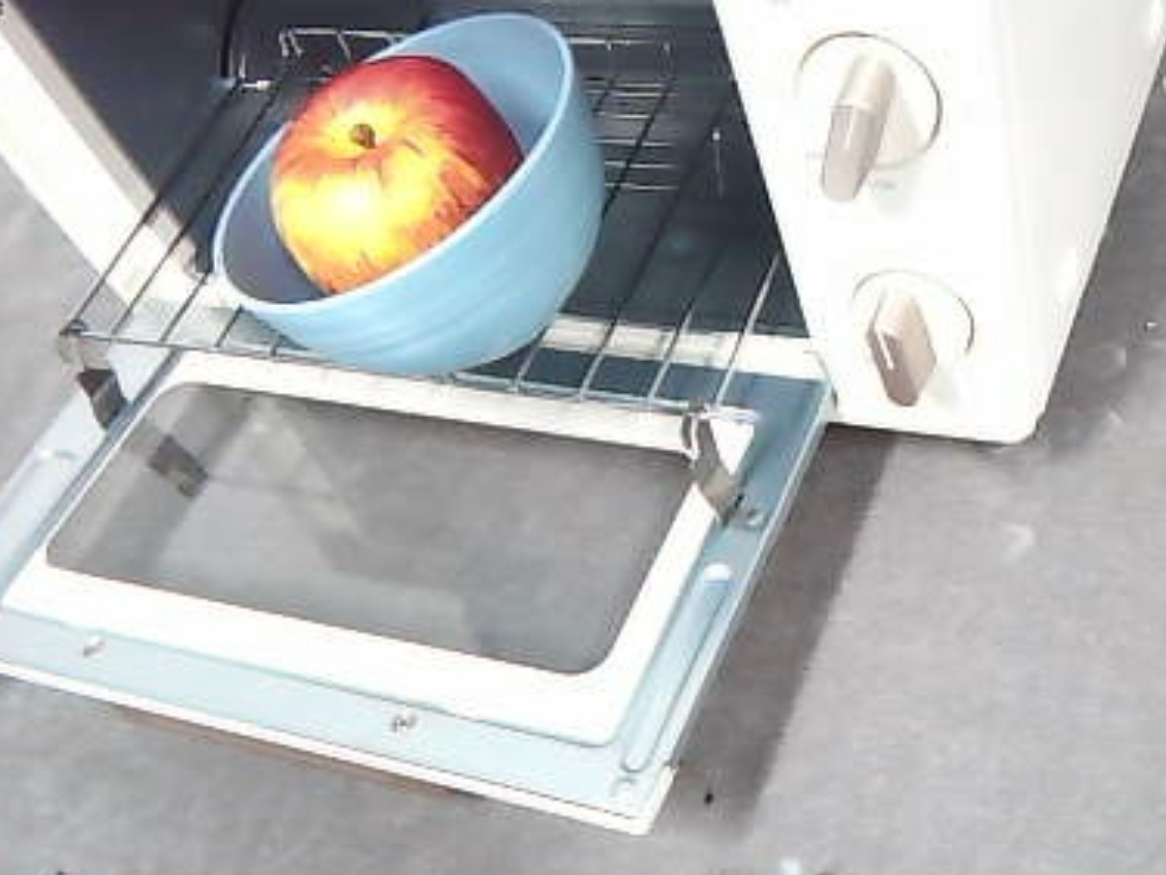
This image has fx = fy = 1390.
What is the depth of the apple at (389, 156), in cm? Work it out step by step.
Physical size: about 6.9 cm
Edge pixels: (282, 237), (478, 90)
Apparent size = sqrt((478 - 282)^2 + (237 - 90)^2) = 245 px
Distance from the camera = focal length * physical size / apparent size = 1390 * 6.9 / 245 = 39.1 cm
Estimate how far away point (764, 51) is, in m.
0.34
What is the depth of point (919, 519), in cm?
46.9
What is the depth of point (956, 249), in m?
0.38
